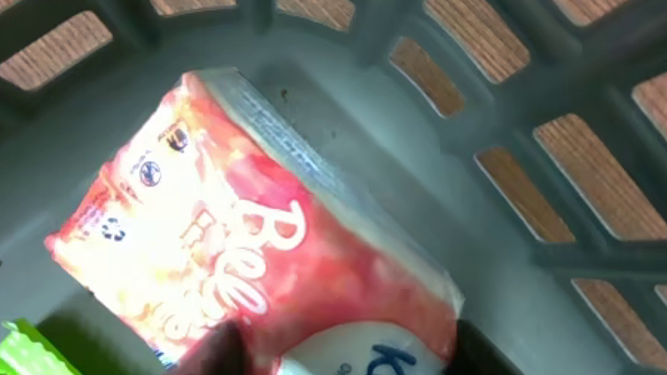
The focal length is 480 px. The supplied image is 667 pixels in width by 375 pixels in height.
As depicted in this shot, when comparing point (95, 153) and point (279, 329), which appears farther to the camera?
point (95, 153)

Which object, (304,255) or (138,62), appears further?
(138,62)

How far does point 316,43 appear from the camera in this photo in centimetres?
15.2

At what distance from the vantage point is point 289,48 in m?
0.151

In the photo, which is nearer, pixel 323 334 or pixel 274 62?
pixel 323 334

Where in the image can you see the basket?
(568,266)

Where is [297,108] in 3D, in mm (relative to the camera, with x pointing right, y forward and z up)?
(-11, 149, 24)

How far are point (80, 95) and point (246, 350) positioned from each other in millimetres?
99

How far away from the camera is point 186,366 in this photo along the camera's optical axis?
75mm

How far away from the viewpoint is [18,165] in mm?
142

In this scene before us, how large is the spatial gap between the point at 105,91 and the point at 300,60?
59 millimetres

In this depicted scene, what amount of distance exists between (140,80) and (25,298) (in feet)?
0.232

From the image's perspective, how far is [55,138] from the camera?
14.3cm

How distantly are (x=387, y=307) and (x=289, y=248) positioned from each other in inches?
0.82

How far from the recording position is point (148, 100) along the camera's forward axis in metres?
0.146

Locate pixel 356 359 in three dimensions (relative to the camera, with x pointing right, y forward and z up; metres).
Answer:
(0.004, 0.087, -0.031)

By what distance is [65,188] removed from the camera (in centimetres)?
14.2

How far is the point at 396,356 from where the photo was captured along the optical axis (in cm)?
8.6
